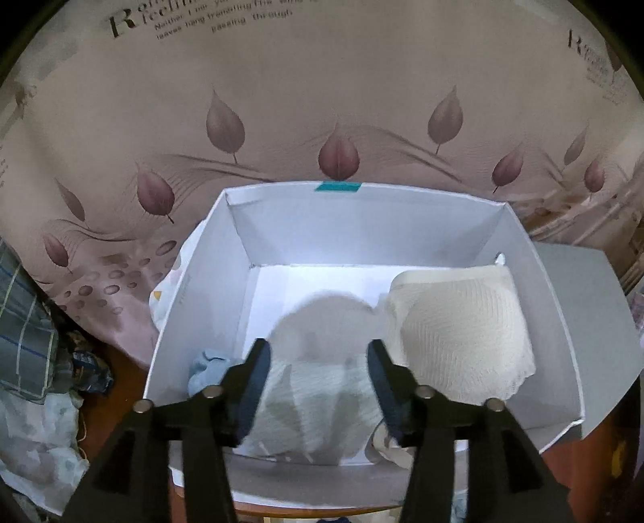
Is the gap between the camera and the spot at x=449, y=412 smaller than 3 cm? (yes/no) no
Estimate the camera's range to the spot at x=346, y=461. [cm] about 17.3 cm
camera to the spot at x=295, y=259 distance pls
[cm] about 28.8 cm
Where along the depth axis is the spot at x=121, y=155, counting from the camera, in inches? about 9.4 in
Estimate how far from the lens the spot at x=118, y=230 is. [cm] about 31.7 cm
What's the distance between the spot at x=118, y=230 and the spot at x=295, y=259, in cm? about 32.1 cm
